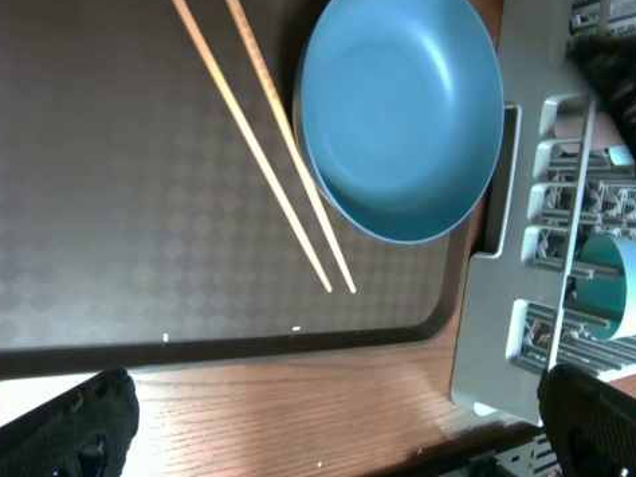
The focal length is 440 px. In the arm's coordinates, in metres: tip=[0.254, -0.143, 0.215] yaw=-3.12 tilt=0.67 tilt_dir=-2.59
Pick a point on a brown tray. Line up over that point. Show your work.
Brown tray: at (99, 239)
Going straight down, the gripper lands at: (136, 247)
Error right in the picture ≈ -0.021 m
Error up in the picture ≈ 0.007 m
Picture right, in the arm's axes = (cos(yaw), sin(yaw)) = (cos(-3.12), sin(-3.12)) = (-1.000, -0.022)
Picture up, in the arm's axes = (-sin(yaw), cos(yaw)) = (0.022, -1.000)
Move = error right × picture right + error up × picture up = -0.021 × (-1.000, -0.022) + 0.007 × (0.022, -1.000) = (0.021, -0.007) m
Target = tip + move = (0.254, -0.143) + (0.021, -0.007) = (0.275, -0.150) m
Length of the move = √(0.021² + (-0.007)²) = 0.022 m
Lined up to begin with (within 0.02 m)? 0.022 ≥ 0.02, so no
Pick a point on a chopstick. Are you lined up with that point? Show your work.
Chopstick: at (214, 66)
Going straight down, the gripper lands at: (136, 247)
Error right in the picture ≈ 0.053 m
Error up in the picture ≈ 0.118 m
Picture right, in the arm's axes = (cos(yaw), sin(yaw)) = (cos(-3.12), sin(-3.12)) = (-1.000, -0.022)
Picture up, in the arm's axes = (-sin(yaw), cos(yaw)) = (0.022, -1.000)
Move = error right × picture right + error up × picture up = 0.053 × (-1.000, -0.022) + 0.118 × (0.022, -1.000) = (-0.050, -0.119) m
Target = tip + move = (0.254, -0.143) + (-0.050, -0.119) = (0.204, -0.262) m
Length of the move = √((-0.050)² + (-0.119)²) = 0.129 m
Lined up (within 0.02 m)? 0.129 ≥ 0.02, so no
